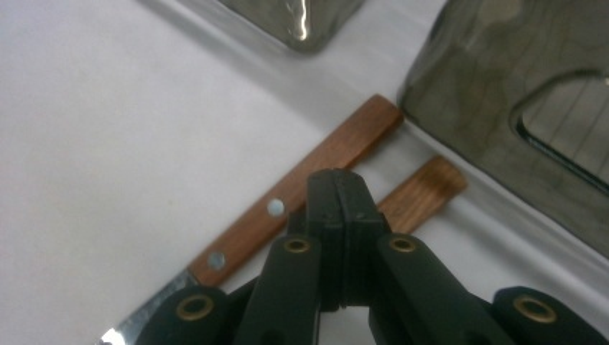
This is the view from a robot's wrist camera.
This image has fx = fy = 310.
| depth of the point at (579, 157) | 0.123 m. |
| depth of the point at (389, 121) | 0.121 m. |
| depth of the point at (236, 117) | 0.133 m. |
